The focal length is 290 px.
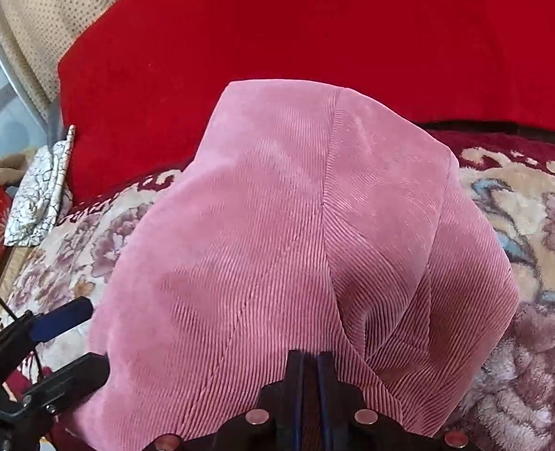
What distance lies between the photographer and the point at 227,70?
44.3cm

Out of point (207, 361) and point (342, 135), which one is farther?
point (342, 135)

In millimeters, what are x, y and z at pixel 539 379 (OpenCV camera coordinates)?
(142, 75, 92)

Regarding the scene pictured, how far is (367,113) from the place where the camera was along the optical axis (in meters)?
0.169

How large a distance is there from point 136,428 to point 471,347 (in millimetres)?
146

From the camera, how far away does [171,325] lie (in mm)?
114

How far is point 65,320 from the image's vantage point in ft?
0.562

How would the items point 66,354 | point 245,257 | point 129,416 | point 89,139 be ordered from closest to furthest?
point 129,416
point 245,257
point 66,354
point 89,139

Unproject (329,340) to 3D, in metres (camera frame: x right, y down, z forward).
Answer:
(0.020, 0.044, 0.104)

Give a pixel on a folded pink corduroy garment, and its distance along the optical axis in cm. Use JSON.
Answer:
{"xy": [300, 253], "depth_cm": 12.6}

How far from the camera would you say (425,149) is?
0.500ft

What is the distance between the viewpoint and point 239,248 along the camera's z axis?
0.134 metres

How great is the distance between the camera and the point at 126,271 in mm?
144

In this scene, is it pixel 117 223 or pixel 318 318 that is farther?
pixel 117 223

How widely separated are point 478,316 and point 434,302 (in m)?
0.022

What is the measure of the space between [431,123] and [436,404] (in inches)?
13.37

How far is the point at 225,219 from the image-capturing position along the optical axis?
0.482ft

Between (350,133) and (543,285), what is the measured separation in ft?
0.528
